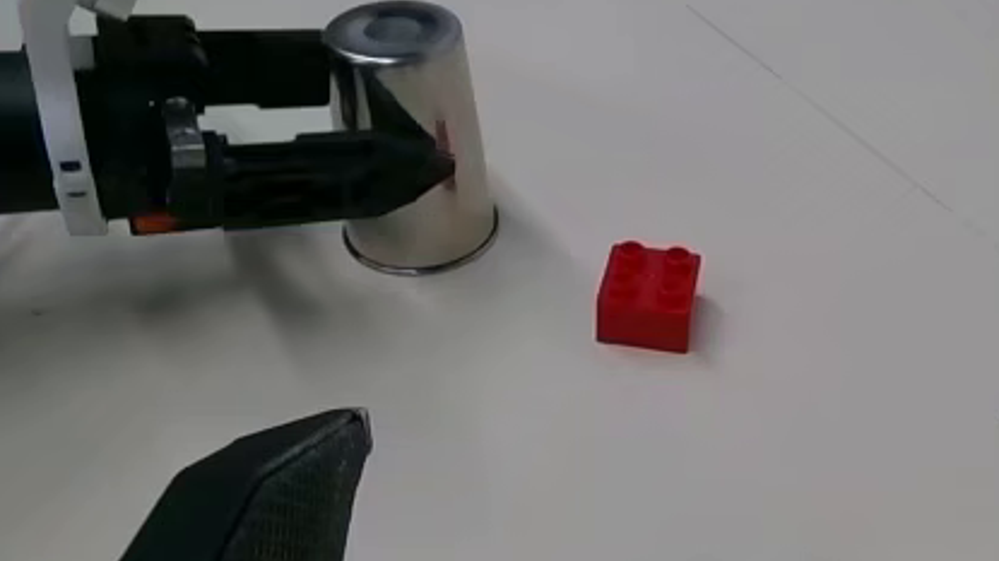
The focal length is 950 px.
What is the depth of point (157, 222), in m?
0.297
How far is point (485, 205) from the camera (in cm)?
35.8
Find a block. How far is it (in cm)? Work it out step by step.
Pixel: (648, 285)
Opposite edges: (640, 348), (654, 248)
Size in the image = sqrt((654 - 640)^2 + (348 - 248)^2) = 101 px
Physical size: about 3.6 cm
Distance = focal length * physical size / size in the image = 950 * 3.6 / 101 = 33.9 cm
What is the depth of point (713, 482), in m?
0.285
